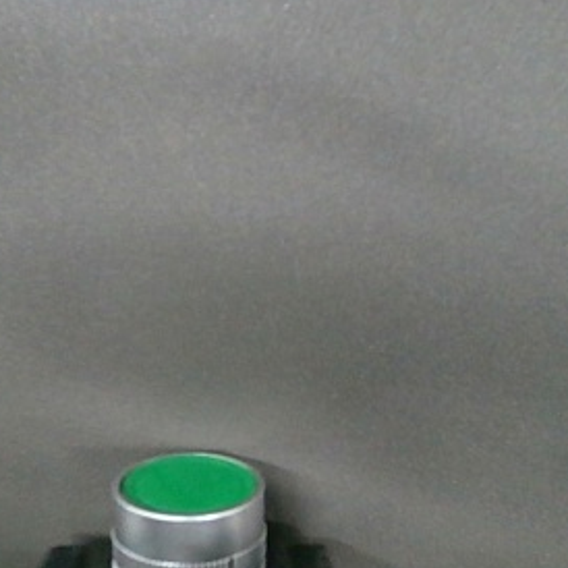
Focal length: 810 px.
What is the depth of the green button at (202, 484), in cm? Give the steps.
True span ≈ 2.3 cm
Edges: (123, 484), (256, 484)
Span in the image = 256 - 123 = 133 px
Distance from the camera = focal length * true span / span in the image = 810 * 2.3 / 133 = 14.0 cm
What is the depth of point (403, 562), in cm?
15.8
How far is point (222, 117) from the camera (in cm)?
13.6
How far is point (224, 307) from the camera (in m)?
0.15
